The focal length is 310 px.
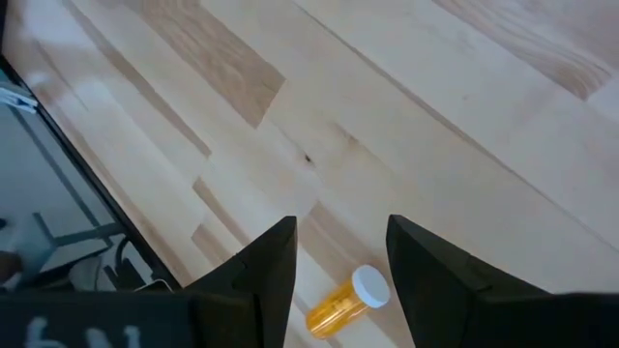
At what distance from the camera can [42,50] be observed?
373 millimetres

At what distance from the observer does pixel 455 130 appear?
175 mm

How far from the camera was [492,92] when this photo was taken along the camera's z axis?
16.4 centimetres

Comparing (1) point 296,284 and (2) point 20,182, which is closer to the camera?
(1) point 296,284

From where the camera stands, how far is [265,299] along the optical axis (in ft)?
0.205

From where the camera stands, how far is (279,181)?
0.238 metres

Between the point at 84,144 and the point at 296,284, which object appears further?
the point at 84,144

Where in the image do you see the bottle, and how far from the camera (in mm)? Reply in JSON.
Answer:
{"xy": [344, 302], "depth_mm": 207}

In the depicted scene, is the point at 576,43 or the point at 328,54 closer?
the point at 576,43

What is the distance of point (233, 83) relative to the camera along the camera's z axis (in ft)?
0.799

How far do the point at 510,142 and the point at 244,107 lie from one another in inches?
7.07

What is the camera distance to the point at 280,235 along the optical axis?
8.6 cm

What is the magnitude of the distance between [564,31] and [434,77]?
6.0 centimetres

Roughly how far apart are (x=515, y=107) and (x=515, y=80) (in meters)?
0.014

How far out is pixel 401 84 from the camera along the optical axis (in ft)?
0.606

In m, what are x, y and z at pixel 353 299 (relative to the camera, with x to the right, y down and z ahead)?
(0.027, 0.081, 0.203)

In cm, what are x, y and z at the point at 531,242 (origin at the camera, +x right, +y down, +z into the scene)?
(11.7, 3.6, 16.5)

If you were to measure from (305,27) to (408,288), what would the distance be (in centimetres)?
18.2
